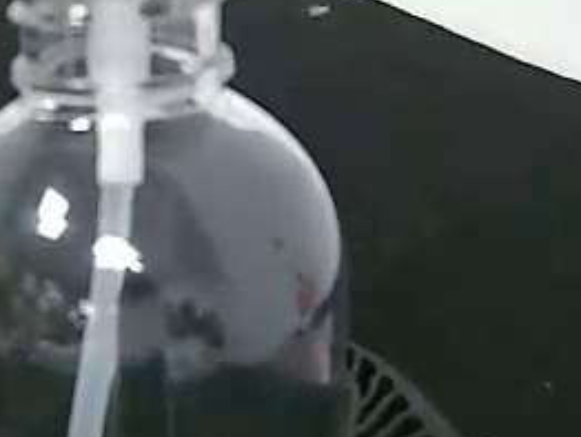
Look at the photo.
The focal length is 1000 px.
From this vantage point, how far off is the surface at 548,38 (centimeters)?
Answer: 37.1 cm
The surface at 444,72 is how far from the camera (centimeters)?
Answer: 30.8 cm
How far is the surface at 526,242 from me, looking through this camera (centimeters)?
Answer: 24.4 cm
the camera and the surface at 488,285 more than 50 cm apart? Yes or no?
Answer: No
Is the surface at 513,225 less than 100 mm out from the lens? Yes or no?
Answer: No
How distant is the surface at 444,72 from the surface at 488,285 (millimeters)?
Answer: 98 mm
